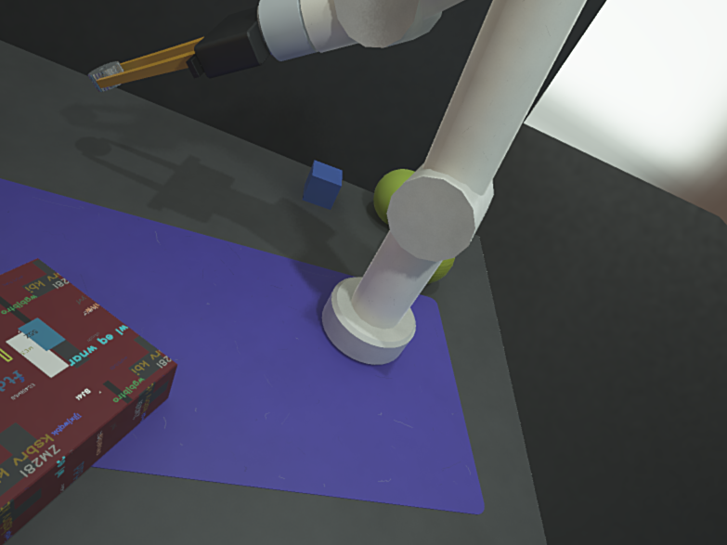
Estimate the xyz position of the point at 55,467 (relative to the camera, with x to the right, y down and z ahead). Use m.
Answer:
(-0.169, 0.107, 0.267)

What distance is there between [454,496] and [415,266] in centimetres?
19.5

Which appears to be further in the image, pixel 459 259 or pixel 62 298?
pixel 459 259

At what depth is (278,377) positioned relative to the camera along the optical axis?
1.374 feet

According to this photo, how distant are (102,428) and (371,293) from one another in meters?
0.24

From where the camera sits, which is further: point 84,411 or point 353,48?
point 353,48

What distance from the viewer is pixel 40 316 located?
0.32 meters

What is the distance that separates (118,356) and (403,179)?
0.41 metres

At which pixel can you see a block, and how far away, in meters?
(322, 185), 0.614 meters

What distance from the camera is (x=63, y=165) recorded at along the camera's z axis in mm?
497

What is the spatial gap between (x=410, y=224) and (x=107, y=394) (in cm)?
23.9

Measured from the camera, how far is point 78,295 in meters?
0.34

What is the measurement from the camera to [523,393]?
76.43 inches

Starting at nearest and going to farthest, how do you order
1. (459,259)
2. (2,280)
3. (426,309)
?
(2,280) < (426,309) < (459,259)

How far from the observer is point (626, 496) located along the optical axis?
1.77 m

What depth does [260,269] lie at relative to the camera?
0.50m

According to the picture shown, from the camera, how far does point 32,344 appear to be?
30.6 centimetres

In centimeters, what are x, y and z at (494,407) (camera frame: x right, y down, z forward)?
(13.5, 13.9, 50.2)
